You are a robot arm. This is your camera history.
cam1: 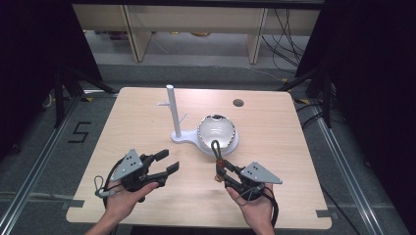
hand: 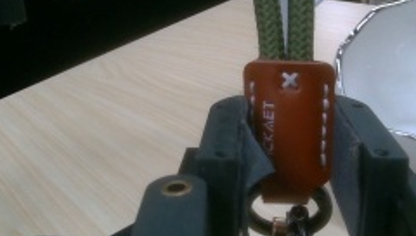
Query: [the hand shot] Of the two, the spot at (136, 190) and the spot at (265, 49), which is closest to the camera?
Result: the spot at (265, 49)
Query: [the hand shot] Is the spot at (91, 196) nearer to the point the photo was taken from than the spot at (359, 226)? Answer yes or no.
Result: no
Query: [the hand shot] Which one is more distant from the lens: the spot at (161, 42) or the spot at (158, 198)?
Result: the spot at (161, 42)
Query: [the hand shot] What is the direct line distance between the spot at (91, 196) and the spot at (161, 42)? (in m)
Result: roughly 0.301 m
